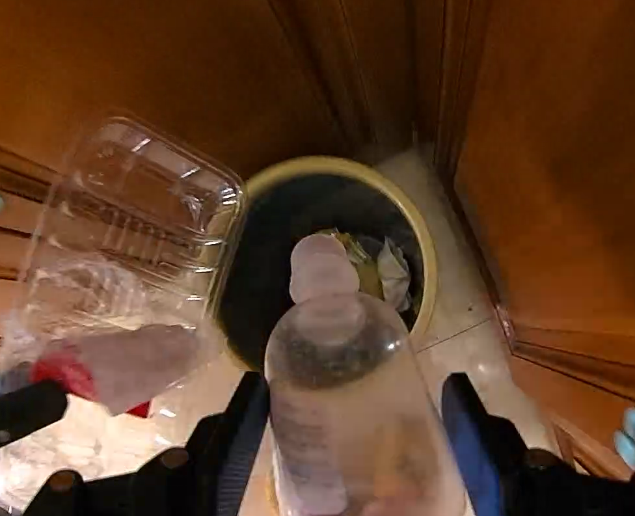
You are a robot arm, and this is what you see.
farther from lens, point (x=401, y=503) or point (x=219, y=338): point (x=219, y=338)
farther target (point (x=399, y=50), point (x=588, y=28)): point (x=399, y=50)
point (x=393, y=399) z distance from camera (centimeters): 10.9
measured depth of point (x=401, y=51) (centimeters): 32.8
